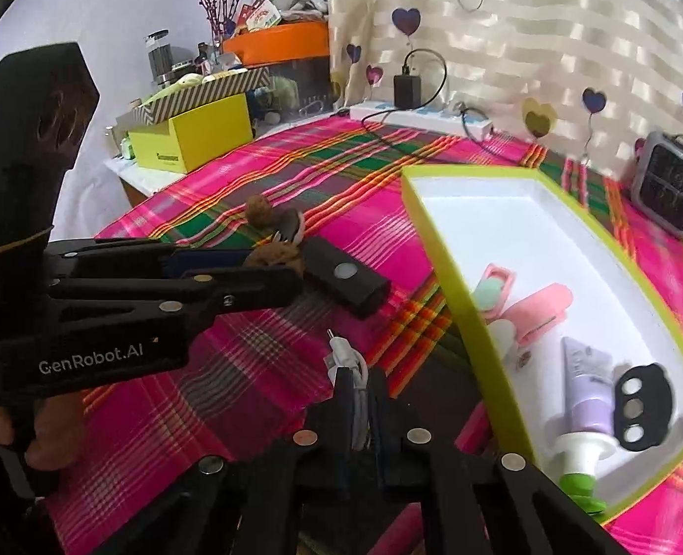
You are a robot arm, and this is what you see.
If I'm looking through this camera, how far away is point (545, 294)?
about 14cm

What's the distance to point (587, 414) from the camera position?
about 9cm

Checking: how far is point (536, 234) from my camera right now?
about 23cm

